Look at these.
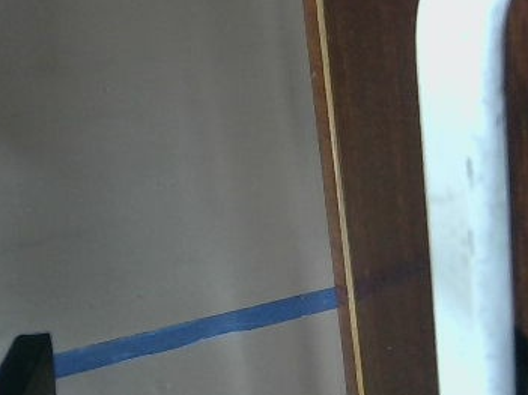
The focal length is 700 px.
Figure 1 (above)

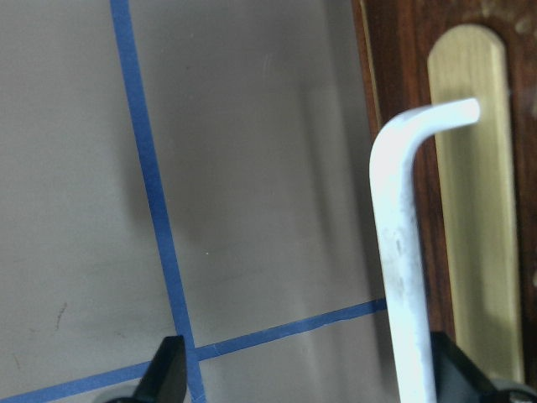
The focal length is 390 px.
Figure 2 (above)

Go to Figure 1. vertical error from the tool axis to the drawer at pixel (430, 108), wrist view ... up by 0.059 m
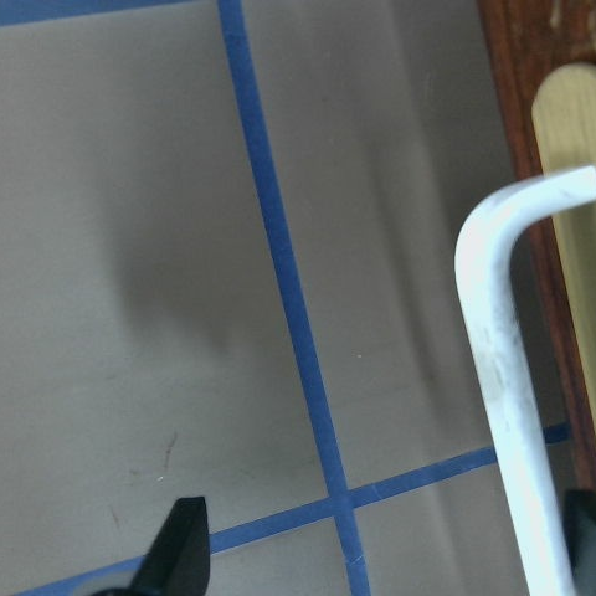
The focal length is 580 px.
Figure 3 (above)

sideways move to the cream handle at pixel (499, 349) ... right by 0.030 m
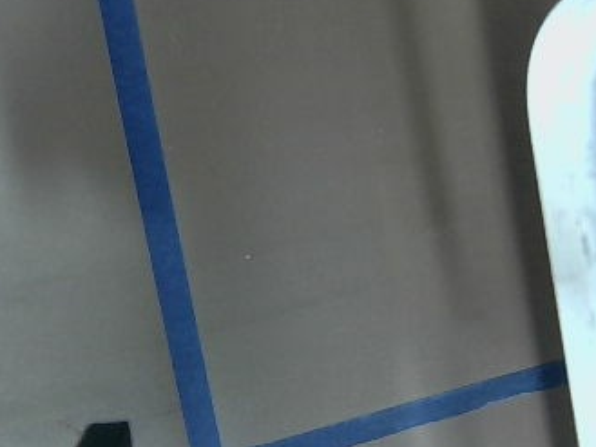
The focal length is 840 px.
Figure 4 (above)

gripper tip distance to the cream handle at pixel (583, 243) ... 0.054 m
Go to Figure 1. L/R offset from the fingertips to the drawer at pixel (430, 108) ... right by 0.026 m
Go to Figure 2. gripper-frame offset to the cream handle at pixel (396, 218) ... right by 0.031 m, up by 0.055 m and back by 0.021 m
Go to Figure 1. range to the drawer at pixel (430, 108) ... 0.120 m
